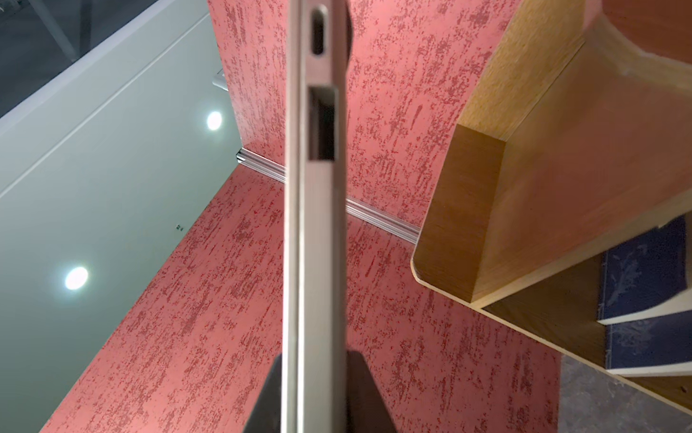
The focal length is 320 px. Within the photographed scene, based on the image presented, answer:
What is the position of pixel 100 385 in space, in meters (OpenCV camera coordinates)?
(-0.534, 0.340, 0.670)

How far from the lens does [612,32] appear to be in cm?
13.7

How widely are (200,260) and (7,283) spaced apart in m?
1.419

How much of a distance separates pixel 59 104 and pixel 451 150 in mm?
1739

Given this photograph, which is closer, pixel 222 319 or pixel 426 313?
pixel 222 319

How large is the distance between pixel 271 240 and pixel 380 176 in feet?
1.098

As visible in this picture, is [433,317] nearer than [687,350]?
No

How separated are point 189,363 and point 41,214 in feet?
4.597

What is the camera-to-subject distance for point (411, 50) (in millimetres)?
521

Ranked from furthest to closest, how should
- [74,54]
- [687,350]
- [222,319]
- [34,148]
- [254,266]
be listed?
[74,54] → [34,148] → [254,266] → [222,319] → [687,350]

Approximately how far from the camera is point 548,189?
319 millimetres

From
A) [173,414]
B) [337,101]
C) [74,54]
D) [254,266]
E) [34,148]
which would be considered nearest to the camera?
[337,101]

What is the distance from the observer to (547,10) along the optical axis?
1.147 ft

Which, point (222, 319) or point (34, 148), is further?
point (34, 148)

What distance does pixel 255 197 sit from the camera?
3.052 ft

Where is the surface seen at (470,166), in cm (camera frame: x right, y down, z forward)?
(17.6, -6.8, 47.6)

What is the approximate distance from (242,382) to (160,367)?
188mm

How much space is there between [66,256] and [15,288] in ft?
0.800

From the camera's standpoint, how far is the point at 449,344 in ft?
2.676

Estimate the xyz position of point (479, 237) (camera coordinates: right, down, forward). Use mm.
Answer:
(168, 23, 432)

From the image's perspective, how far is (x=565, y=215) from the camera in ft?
0.905

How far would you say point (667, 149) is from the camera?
196 mm

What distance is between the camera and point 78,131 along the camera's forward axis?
1.443 m
